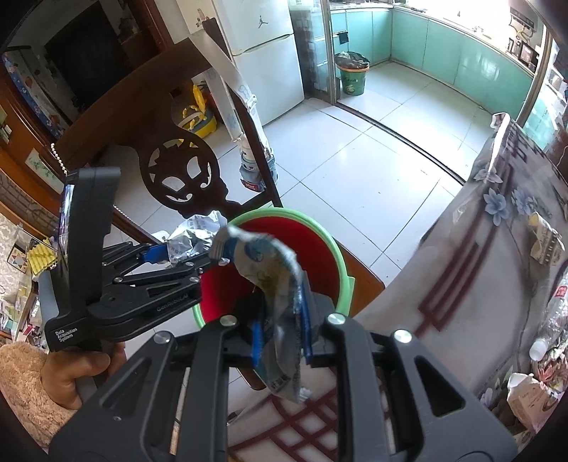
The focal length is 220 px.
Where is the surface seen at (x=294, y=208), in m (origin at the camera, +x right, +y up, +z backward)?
(0.062, 0.075, -1.138)

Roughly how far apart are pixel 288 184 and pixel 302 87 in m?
0.882

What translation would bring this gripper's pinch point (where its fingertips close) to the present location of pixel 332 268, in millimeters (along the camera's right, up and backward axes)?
(73, -32, -187)

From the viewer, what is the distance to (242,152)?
56.4 cm

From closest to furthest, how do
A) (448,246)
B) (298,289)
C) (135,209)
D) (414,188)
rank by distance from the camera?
(298,289), (448,246), (414,188), (135,209)

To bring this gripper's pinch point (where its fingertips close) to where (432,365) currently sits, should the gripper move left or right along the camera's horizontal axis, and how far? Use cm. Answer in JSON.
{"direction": "right", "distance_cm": 4.9}

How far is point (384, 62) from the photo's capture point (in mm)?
1827

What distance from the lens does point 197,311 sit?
0.298 m

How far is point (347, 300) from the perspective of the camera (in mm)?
278

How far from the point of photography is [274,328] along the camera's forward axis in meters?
0.088

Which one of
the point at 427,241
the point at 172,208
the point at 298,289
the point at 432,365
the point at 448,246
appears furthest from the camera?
the point at 172,208

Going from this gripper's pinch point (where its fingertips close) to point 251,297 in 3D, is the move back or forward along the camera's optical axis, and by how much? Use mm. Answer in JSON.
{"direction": "back", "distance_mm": 34}

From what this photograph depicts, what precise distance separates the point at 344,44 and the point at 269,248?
2096 millimetres

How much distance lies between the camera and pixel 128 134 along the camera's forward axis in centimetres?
30.8

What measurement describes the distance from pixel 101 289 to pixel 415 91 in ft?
7.574

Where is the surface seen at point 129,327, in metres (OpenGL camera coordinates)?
(-0.090, -0.061, -0.093)

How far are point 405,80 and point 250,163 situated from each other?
6.991 feet

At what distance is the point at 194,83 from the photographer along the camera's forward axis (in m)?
1.350

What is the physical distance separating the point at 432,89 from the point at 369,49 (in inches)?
29.58

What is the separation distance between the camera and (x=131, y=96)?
0.269 meters

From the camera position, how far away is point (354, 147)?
126.0 cm

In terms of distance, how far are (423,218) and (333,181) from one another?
1.756 ft

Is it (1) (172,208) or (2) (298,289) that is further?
(1) (172,208)

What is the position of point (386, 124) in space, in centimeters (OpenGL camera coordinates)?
(74.4, 70.4, -132.2)

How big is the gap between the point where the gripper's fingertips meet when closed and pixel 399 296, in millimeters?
153

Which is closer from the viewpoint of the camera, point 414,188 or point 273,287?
point 273,287

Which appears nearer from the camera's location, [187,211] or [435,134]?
[187,211]
